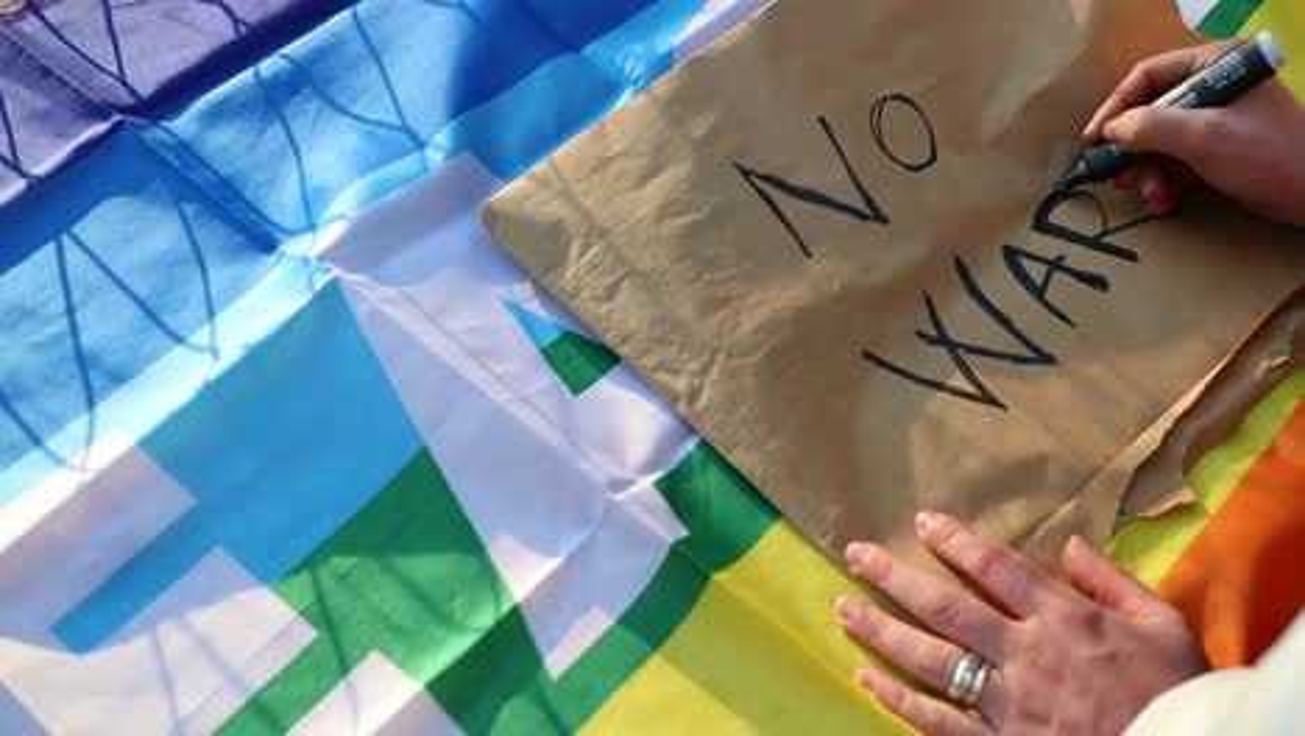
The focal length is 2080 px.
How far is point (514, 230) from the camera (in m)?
1.015
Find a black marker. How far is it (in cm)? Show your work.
Position in the image: (1189, 96)
Edge pixels: (1058, 190), (1278, 46)
Size in pixels = sqrt((1278 - 1058)**2 + (190 - 46)**2) = 263 px
True size ~ 13.0 cm
Distance = focal length * true size / size in pixels = 2080 * 13.0 / 263 = 102.8 cm
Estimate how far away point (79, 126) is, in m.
1.034
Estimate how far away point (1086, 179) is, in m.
1.055
